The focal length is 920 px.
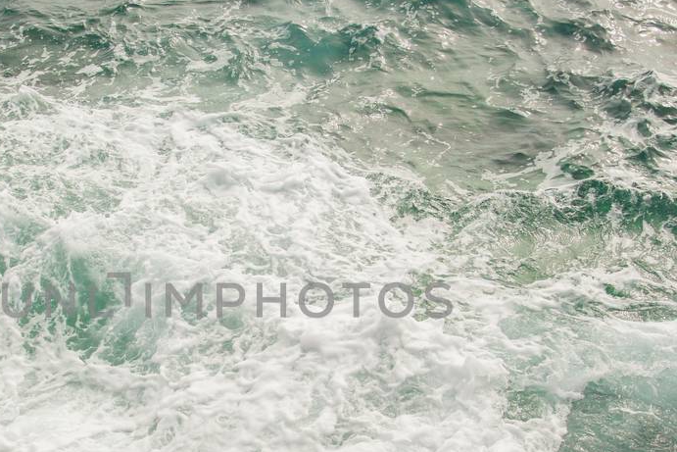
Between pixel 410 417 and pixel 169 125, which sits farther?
pixel 169 125

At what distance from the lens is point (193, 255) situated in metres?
10.3

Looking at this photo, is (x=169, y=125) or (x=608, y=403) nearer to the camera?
(x=608, y=403)

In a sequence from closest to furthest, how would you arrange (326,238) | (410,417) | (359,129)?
(410,417) < (326,238) < (359,129)

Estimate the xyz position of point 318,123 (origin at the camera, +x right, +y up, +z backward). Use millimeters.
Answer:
(-300, 1397, -12817)

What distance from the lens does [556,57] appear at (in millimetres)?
14474

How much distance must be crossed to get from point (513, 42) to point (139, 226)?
7050 mm

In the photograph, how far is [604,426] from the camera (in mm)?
8614

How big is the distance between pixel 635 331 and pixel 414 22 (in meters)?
7.12

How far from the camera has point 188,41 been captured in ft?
46.9

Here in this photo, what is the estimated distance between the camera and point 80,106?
1258 cm

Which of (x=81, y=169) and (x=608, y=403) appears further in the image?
(x=81, y=169)

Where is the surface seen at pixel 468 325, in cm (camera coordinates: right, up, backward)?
(133, -104, -974)

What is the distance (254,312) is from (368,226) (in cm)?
201

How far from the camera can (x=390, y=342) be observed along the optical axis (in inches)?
373

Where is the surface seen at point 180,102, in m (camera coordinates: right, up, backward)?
(-2.23, 1.73, -12.90)

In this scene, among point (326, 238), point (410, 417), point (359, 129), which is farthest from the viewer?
point (359, 129)

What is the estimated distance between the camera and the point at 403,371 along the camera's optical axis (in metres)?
9.16

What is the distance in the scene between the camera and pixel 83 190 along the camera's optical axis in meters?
11.0

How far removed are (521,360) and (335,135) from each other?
4.55 m

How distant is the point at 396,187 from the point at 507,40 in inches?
170

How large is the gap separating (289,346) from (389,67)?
6094mm

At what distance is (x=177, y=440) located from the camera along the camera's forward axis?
326 inches
